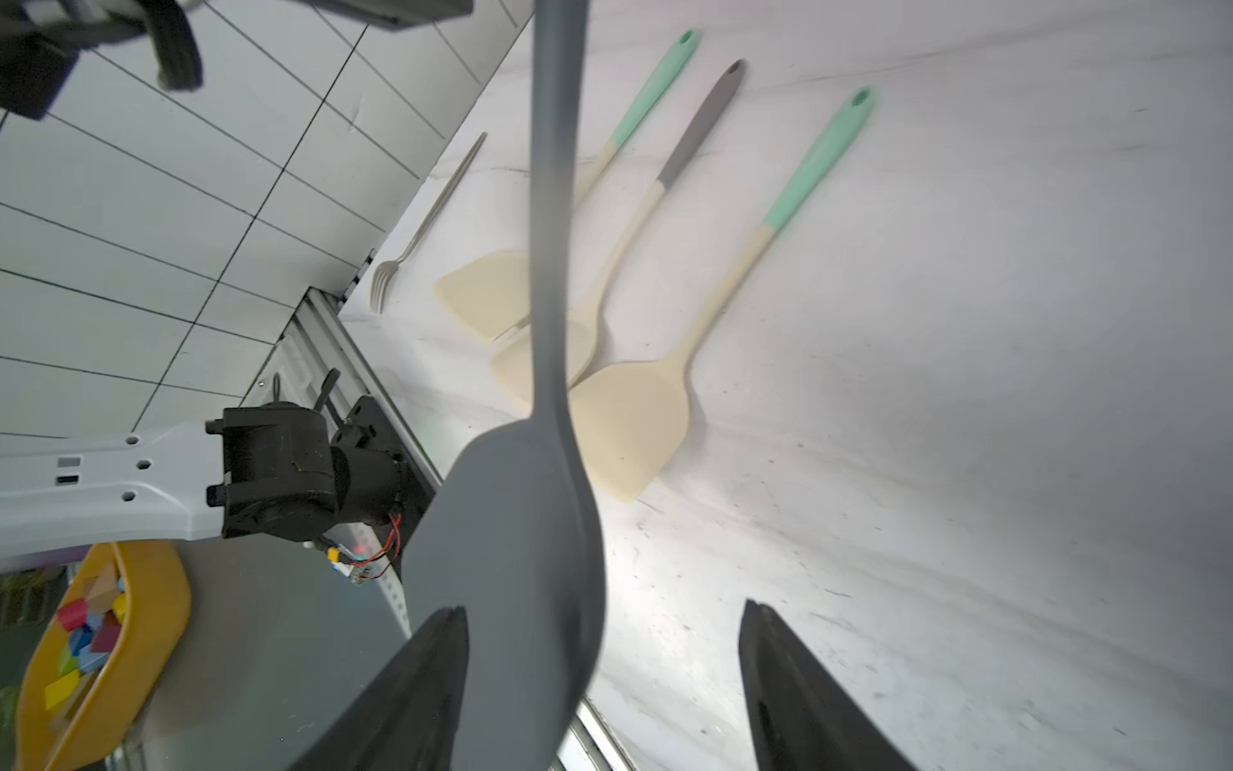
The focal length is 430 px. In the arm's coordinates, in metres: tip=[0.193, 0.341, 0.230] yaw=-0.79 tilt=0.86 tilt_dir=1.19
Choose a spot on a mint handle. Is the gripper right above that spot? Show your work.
Mint handle: pixel (841, 132)
Spot straight below the gripper: (608, 628)
Gap right in the image ≈ 0.096 m
Gap up in the image ≈ 0.269 m
Image right, in the arm's axes = (cos(yaw), sin(yaw)) = (cos(-0.79), sin(-0.79)) = (0.704, -0.710)
Image up, in the arm's axes = (-sin(yaw), cos(yaw)) = (0.710, 0.704)
Move = gap right × image right + gap up × image up = 0.096 × (0.704, -0.710) + 0.269 × (0.710, 0.704) = (0.259, 0.121) m
Target = tip + move = (0.193, 0.341) + (0.259, 0.121) = (0.452, 0.462) m
Length of the move = √(0.259² + 0.121²) = 0.286 m
Lined up (within 0.02 m)? 0.286 ≥ 0.02, so no
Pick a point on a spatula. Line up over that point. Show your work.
Spatula: pixel (631, 403)
Spot straight below the gripper: (608, 628)
Gap right in the image ≈ -0.063 m (measured parallel to the ground, though from here the point appears right of the landing spot)
Gap up in the image ≈ 0.104 m
Image right, in the arm's axes = (cos(yaw), sin(yaw)) = (cos(-0.79), sin(-0.79)) = (0.704, -0.710)
Image up, in the arm's axes = (-sin(yaw), cos(yaw)) = (0.710, 0.704)
Move = gap right × image right + gap up × image up = -0.063 × (0.704, -0.710) + 0.104 × (0.710, 0.704) = (0.029, 0.118) m
Target = tip + move = (0.193, 0.341) + (0.029, 0.118) = (0.222, 0.459) m
Length of the move = √(0.029² + 0.118²) = 0.122 m
Lined up to begin with (within 0.02 m)? 0.122 ≥ 0.02, so no
